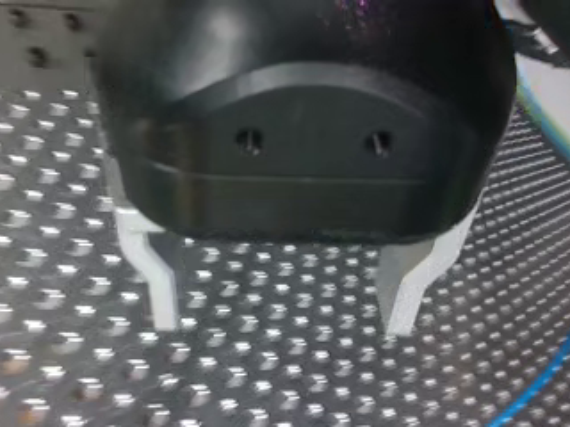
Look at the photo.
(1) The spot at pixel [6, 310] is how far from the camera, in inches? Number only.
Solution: 7.8
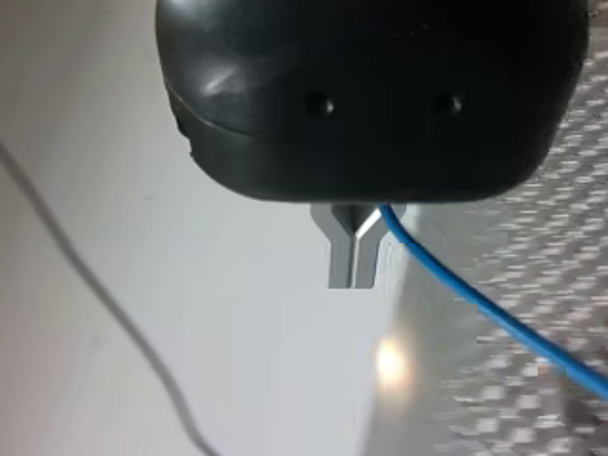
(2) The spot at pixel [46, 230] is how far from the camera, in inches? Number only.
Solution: 22.7
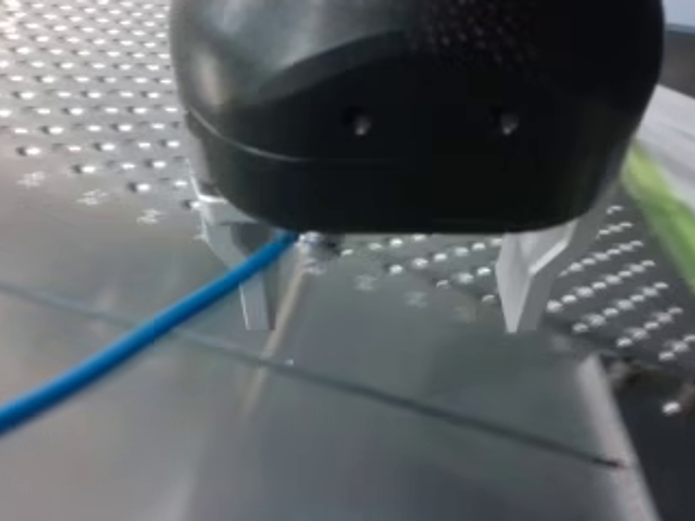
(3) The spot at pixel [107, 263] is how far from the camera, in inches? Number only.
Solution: 8.0
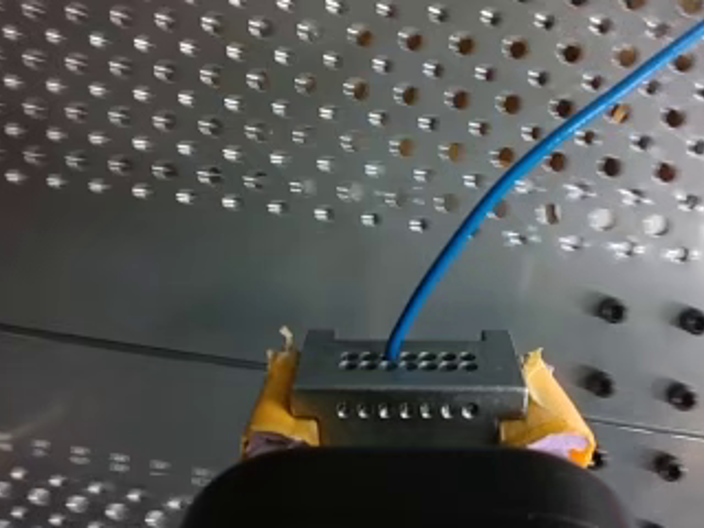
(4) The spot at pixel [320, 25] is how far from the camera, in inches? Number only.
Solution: 10.5
